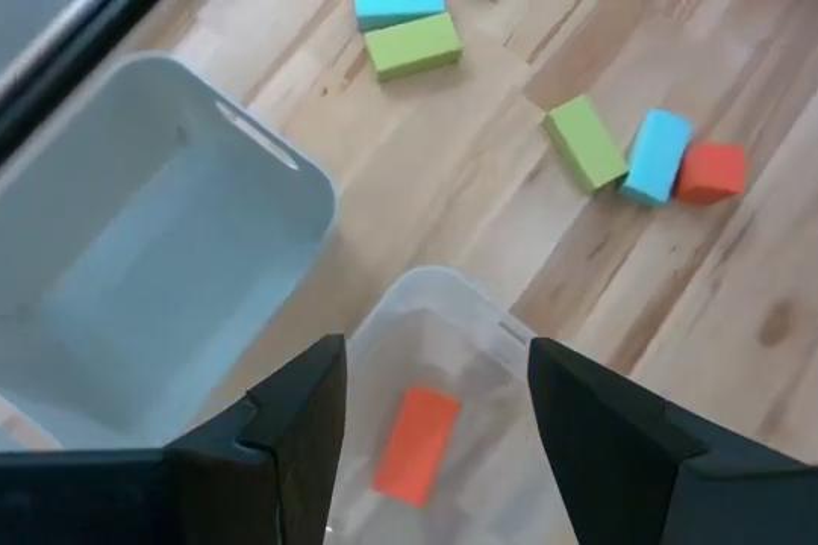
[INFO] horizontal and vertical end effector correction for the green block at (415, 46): 0.6 cm left, 8.9 cm up
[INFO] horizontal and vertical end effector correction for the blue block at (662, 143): 16.1 cm right, 2.8 cm up
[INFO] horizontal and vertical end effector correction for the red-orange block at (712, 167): 18.5 cm right, 1.5 cm up
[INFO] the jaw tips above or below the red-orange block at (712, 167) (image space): below
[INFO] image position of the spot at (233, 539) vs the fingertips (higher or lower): lower
